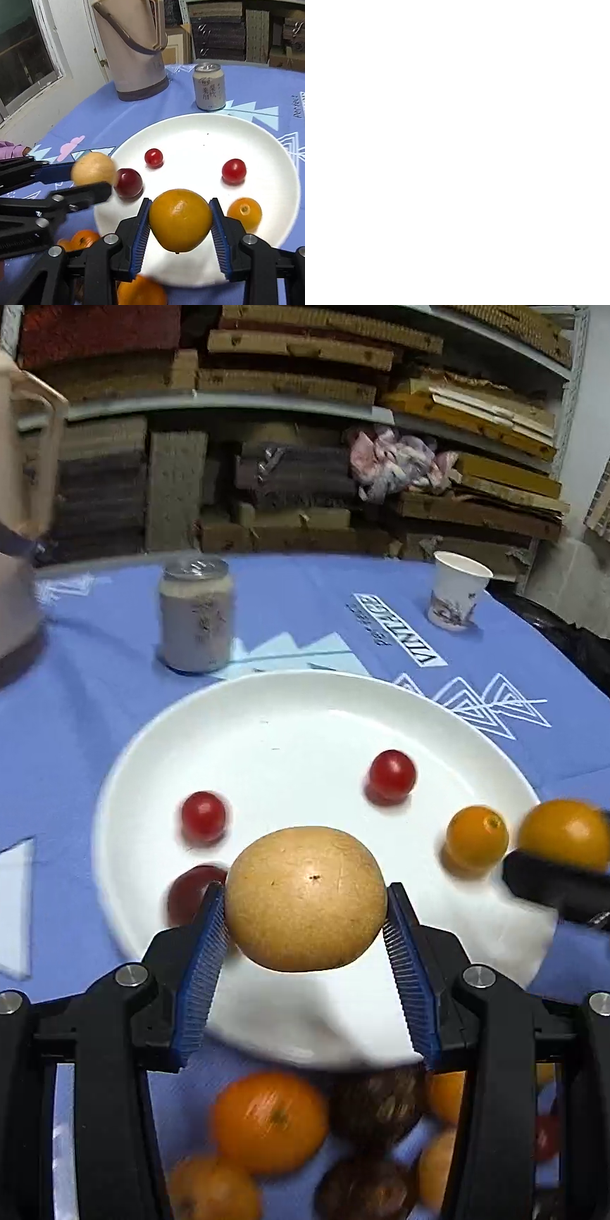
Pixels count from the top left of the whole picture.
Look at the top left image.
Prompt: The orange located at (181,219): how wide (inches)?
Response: 1.4

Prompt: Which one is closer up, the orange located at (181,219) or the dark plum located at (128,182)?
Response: orange

